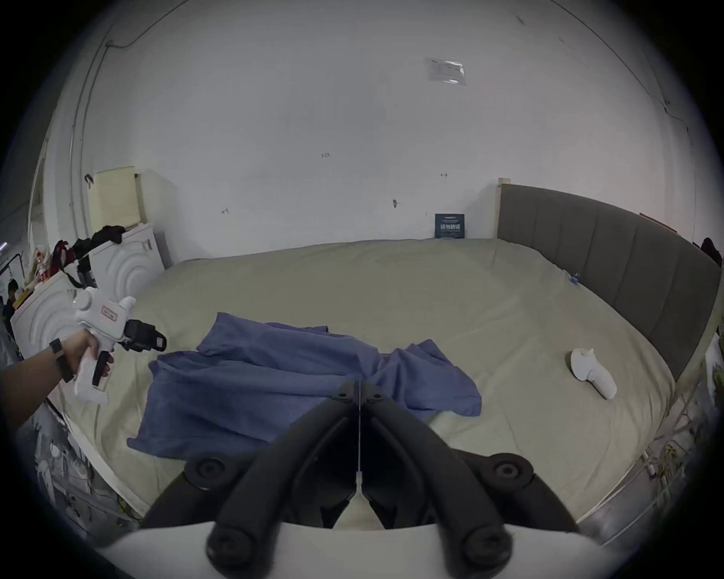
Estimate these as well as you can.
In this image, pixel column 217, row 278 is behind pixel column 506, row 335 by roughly 40.7cm.
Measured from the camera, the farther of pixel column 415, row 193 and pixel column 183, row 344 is pixel column 415, row 193.
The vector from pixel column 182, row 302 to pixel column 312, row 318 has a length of 54.7cm.
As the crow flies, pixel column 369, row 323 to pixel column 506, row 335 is 30.2cm.
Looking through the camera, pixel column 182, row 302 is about 60.2cm away.
